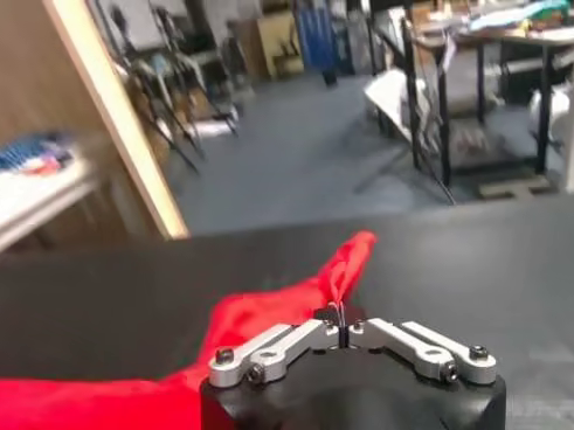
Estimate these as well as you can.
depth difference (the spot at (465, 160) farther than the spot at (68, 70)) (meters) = 1.0
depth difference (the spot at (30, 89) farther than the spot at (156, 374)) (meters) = 1.0
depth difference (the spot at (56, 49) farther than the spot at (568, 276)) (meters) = 1.0
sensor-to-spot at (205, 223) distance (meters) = 2.5
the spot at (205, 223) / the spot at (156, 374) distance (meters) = 2.3
